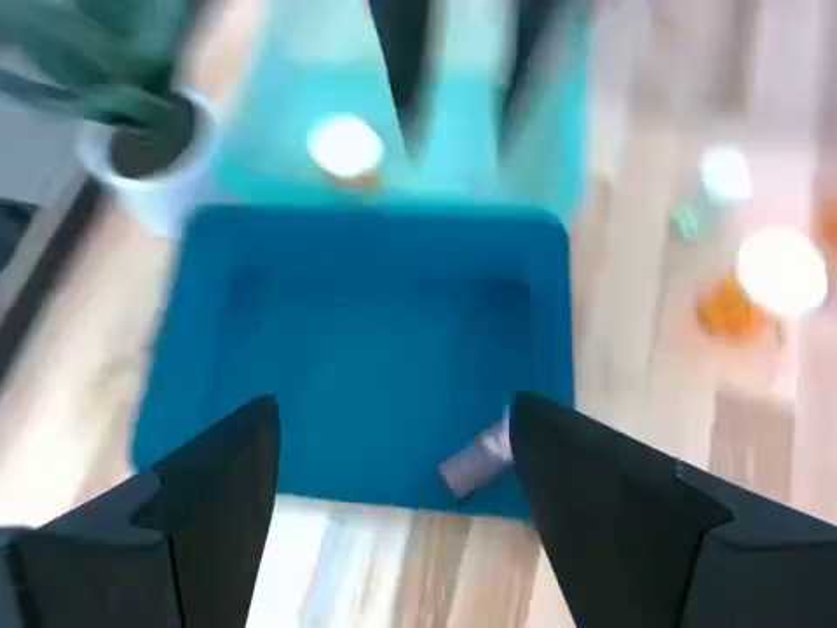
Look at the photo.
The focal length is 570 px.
### Does the TCP fall short of the white cap at (344, 149) after 100 mm along its heading?
Yes

### In end-effector terms, how much left/right and up/down until the tool tip points at the white cap at (344, 149)? Answer in a sentence.
You point straight at the white cap at (344, 149) after moving 8 mm left and 32 mm up.

